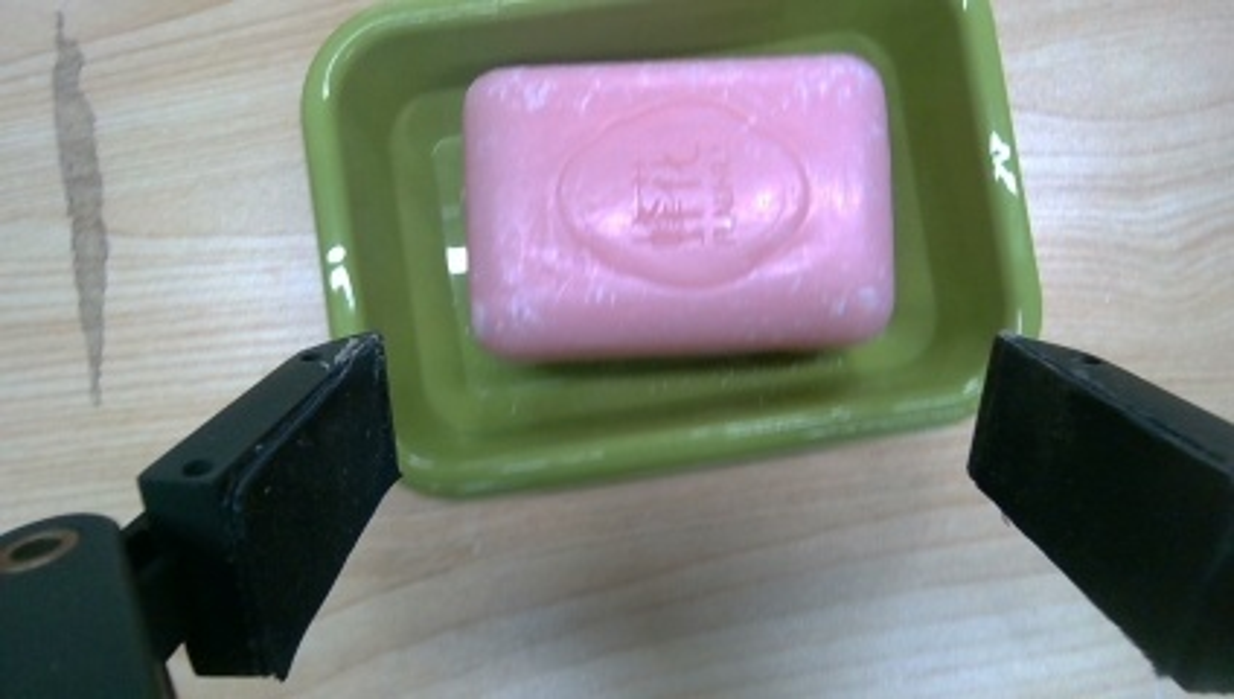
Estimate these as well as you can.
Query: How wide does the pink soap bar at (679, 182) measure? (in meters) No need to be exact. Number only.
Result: 0.05
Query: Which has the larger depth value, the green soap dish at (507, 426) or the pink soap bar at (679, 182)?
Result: green soap dish
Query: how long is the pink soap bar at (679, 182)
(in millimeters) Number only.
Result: 74
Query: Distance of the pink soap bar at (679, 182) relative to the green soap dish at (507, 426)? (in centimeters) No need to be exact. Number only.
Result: 6
